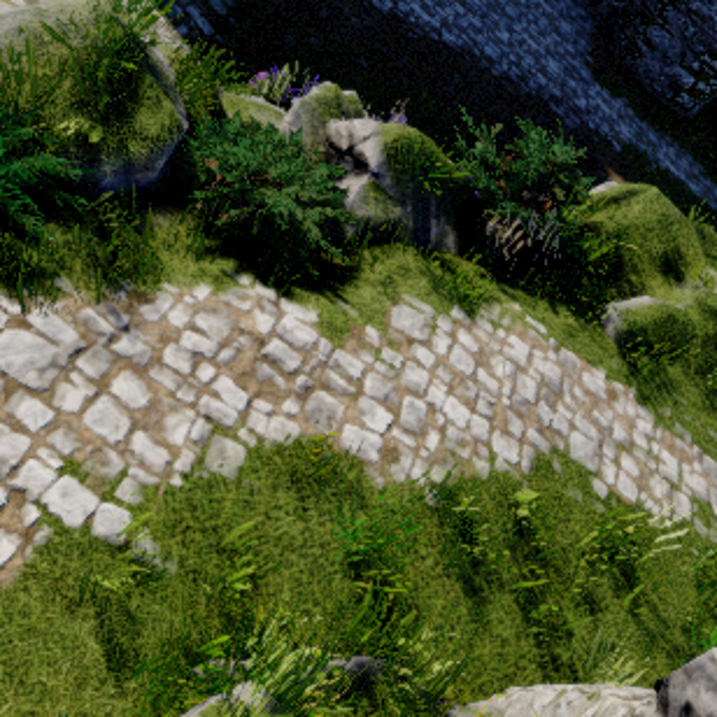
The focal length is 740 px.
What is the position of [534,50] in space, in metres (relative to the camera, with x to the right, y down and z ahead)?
(4.68, -8.26, 18.42)

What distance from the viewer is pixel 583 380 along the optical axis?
9.84 meters

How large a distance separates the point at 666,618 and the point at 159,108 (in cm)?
788

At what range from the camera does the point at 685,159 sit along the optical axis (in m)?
20.6

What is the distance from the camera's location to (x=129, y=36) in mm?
7857

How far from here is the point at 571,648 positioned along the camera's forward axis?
25.7ft

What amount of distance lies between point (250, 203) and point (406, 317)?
2.15 metres

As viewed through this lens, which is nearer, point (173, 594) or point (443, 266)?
point (173, 594)

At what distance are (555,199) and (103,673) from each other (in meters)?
8.29

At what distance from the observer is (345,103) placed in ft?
33.3

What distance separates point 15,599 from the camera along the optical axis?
5.53 metres

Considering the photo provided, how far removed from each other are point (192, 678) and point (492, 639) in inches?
120

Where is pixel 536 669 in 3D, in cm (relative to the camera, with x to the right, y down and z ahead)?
(175, 288, 756)

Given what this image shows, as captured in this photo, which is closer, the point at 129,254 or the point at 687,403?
the point at 129,254

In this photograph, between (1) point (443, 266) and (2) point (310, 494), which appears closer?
(2) point (310, 494)

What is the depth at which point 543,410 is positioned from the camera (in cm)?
913

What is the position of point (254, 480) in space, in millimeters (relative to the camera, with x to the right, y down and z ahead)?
(-831, 977, 6938)

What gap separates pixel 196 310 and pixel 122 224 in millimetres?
1128

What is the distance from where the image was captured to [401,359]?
827 cm

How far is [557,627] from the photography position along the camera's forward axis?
7.88m

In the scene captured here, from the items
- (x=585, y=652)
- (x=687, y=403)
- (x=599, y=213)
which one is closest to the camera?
(x=585, y=652)

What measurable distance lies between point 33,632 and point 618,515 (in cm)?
628

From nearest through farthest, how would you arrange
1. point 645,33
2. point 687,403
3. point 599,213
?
point 687,403
point 599,213
point 645,33
